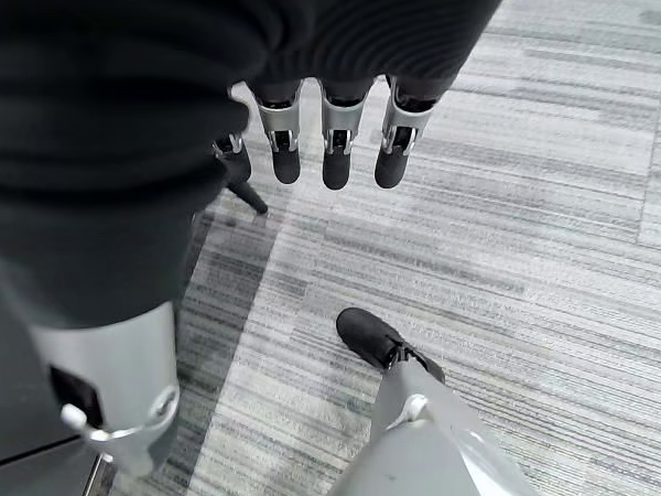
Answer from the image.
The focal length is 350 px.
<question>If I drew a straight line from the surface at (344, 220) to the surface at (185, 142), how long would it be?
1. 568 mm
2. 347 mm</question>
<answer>1.</answer>
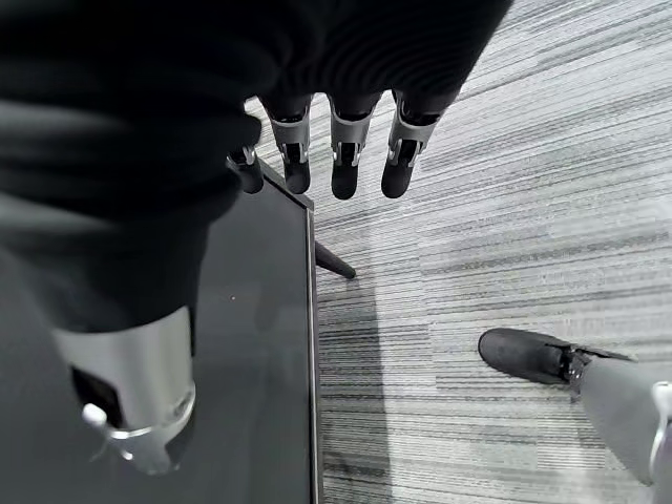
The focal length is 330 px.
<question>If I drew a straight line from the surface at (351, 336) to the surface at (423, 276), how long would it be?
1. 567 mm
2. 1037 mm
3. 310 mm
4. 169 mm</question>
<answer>4.</answer>
